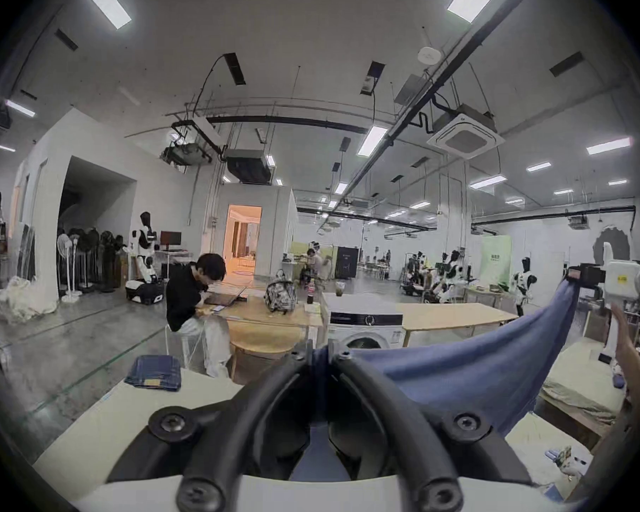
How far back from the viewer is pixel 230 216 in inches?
248.70

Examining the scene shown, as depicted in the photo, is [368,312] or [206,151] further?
[206,151]

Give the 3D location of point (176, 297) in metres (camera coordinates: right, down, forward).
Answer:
(-1.093, 0.323, 1.259)

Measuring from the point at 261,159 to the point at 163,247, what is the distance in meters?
3.479

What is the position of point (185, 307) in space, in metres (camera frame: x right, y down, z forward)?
(-1.005, 0.391, 1.267)

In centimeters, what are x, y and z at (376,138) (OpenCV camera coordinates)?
(107.1, -219.7, 326.8)

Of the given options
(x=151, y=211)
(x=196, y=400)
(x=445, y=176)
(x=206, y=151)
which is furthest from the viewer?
(x=445, y=176)

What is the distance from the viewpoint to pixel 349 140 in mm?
6362

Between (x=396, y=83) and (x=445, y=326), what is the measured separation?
16.563ft

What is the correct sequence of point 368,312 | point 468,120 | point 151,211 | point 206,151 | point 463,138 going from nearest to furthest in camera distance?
point 368,312 → point 468,120 → point 463,138 → point 151,211 → point 206,151

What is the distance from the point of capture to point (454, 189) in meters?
5.792

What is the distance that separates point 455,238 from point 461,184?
200.3cm

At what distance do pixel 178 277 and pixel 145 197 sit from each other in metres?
4.008

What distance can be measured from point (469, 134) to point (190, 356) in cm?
443.7

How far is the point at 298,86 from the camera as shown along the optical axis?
3.863 metres

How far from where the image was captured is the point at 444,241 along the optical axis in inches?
236.48

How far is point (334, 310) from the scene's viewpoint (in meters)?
1.407

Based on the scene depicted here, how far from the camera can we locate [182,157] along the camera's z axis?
166.64 inches

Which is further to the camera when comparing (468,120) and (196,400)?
(468,120)

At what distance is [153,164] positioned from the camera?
3.437 meters

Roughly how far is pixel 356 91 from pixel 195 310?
554.4cm

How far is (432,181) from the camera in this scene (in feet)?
22.008

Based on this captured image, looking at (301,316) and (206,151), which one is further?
(206,151)
